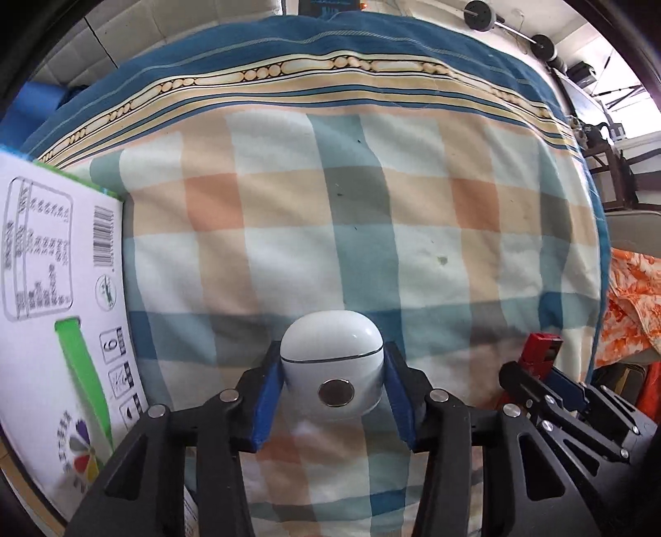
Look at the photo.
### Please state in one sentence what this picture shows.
The picture shows a black gripper with blue inner pads positioned around a small white rounded case above a checked cloth surface.

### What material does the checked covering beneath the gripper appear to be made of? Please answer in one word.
Fabric

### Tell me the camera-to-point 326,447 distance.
It's roughly 14.0 cm from the lens.

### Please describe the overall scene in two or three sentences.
A wide-angle view looks down on a padded, checked cloth in blue, beige, white and orange, with a dark blue border at the far side. A white rounded case sits between the jaws of a black gripper, and a white printed carton with a green strip stands at the left. A dumbbell, dark wooden furniture and an orange patterned cloth are visible in the background and to the right.

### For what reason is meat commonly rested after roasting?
Meat is commonly rested after roasting so that it retains more of its juices when it is carved.

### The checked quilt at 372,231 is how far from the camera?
Looks like 13.4 cm.

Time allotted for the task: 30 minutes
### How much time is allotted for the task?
The time allotted for the task is 30 minutes.

